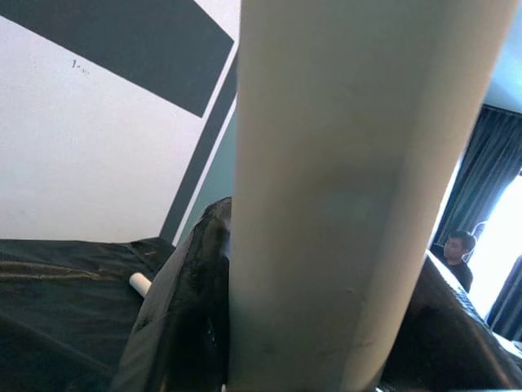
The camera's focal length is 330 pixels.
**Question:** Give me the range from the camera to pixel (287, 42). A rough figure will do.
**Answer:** 6 cm or so.

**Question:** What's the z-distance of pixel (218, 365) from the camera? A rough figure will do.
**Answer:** 6 cm, roughly.

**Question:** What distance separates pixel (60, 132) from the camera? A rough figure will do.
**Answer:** That's 52 cm.

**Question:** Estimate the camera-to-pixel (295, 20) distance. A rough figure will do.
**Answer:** Somewhere near 5 cm.

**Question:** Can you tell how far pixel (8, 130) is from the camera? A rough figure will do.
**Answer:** The camera is 46 cm from pixel (8, 130).

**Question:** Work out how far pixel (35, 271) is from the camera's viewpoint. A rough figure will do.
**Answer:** That's 51 cm.

